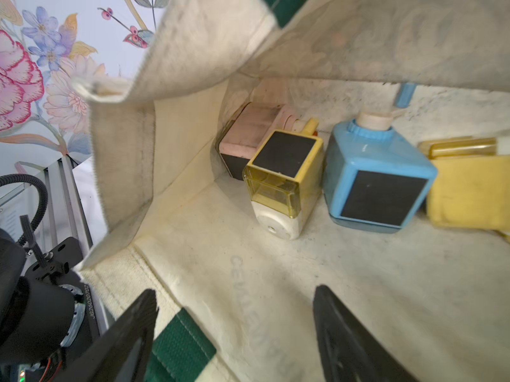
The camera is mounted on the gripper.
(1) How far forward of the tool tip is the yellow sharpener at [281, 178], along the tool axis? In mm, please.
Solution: Close to 88 mm.
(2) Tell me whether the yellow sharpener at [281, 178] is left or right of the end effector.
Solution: Should be right.
